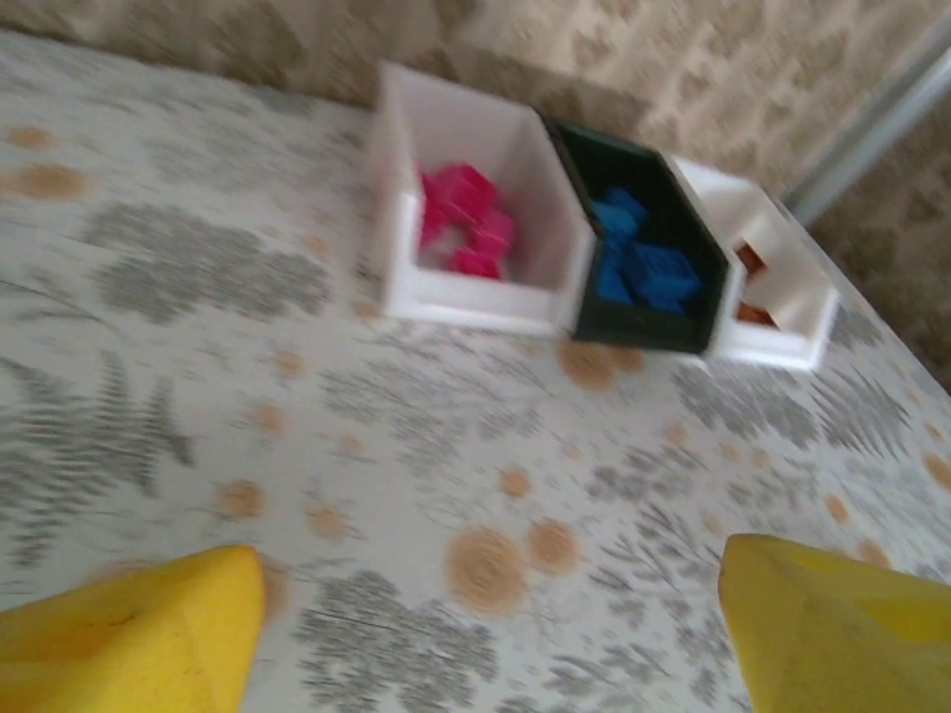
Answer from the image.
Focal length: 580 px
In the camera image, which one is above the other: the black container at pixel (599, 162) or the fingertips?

In the camera image, the black container at pixel (599, 162) is above the fingertips.

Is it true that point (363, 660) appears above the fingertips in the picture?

No.

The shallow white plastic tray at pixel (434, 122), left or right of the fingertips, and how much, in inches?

About 1.4 inches to the left, I think.

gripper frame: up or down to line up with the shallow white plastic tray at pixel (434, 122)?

Move the gripper up.

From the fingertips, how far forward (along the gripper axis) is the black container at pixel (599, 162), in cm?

I'd say 42.6 centimetres.

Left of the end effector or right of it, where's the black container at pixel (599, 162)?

Right, judging by the image.

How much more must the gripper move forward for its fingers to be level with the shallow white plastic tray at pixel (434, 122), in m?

Close to 0.379 metres.

